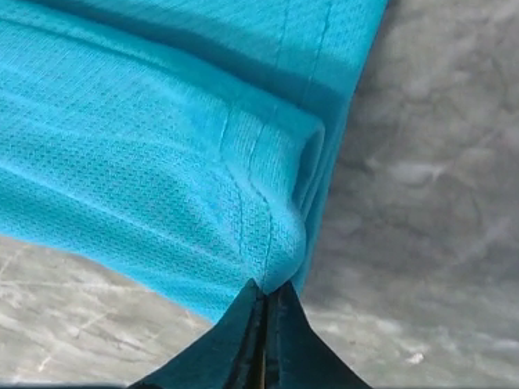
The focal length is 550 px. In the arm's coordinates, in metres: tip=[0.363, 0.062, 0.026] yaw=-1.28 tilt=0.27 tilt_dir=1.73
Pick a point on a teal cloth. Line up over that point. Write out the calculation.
Teal cloth: at (110, 79)
Spot straight below the gripper: (283, 251)
Gap right in the image ≈ -0.038 m
Gap up in the image ≈ 0.055 m
Image right, in the arm's axes = (cos(yaw), sin(yaw)) = (cos(-1.28), sin(-1.28)) = (0.287, -0.958)
Image up, in the arm's axes = (-sin(yaw), cos(yaw)) = (0.958, 0.287)
Move = gap right × image right + gap up × image up = -0.038 × (0.287, -0.958) + 0.055 × (0.958, 0.287) = (0.042, 0.052) m
Target = tip + move = (0.363, 0.062) + (0.042, 0.052) = (0.405, 0.114) m
Length of the move = √(0.042² + 0.052²) = 0.067 m
Already lined up (within 0.02 m)? 0.067 ≥ 0.02, so no
